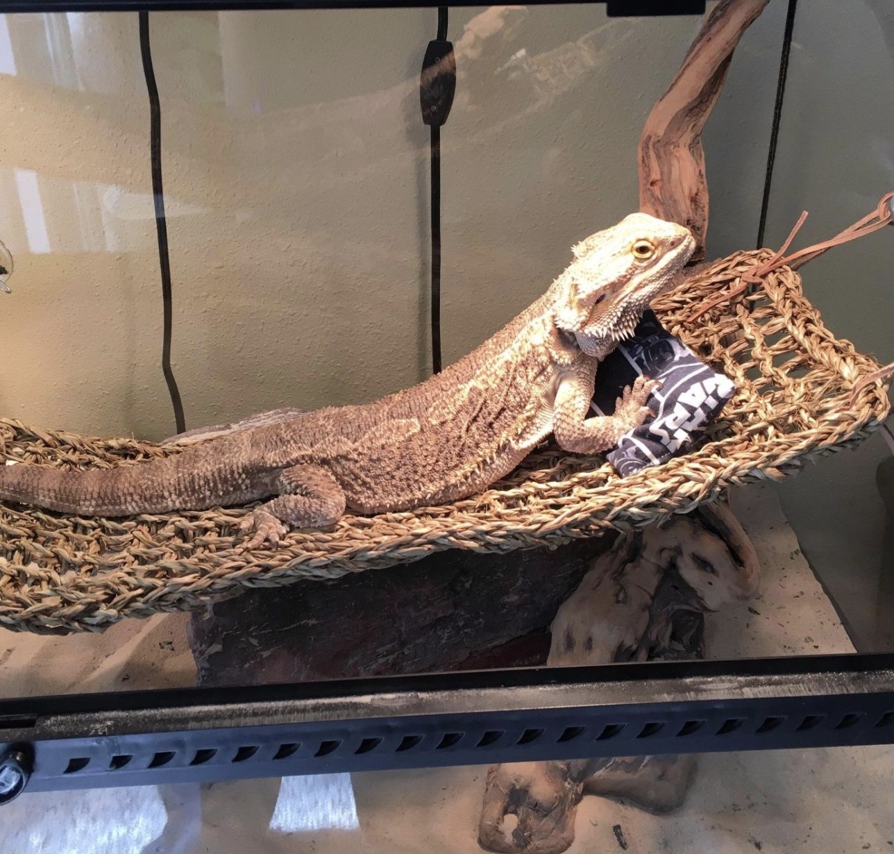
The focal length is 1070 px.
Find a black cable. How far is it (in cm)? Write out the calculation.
Pixel: (160, 216)
Opposite edges: (146, 12), (178, 430)
Size in the image = √((178 − 146)² + (430 − 12)²) = 419 px
Actual size ≈ 24.0 cm
Distance = focal length × actual size ÷ size in the image = 1070 × 24.0 ÷ 419 = 61.3 cm
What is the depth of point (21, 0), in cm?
44.1
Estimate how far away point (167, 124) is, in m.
0.603
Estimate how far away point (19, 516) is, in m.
0.568
